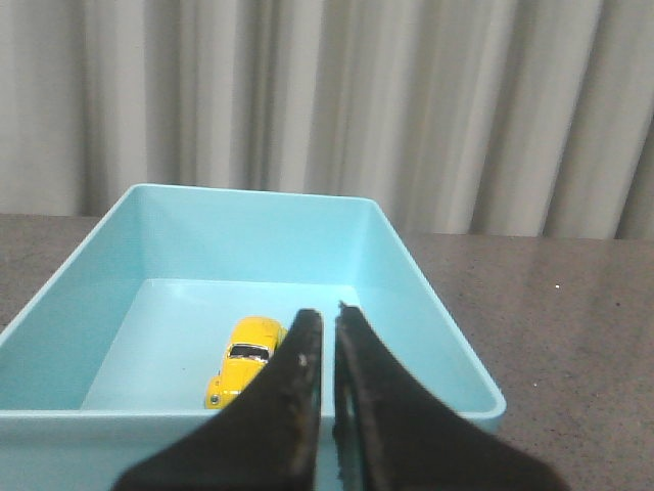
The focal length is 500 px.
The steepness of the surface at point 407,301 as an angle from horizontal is 88 deg.
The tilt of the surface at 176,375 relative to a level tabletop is 1 deg.
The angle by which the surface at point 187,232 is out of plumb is 1 deg.
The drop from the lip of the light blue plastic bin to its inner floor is 97 millimetres.
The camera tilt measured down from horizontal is 23 deg.
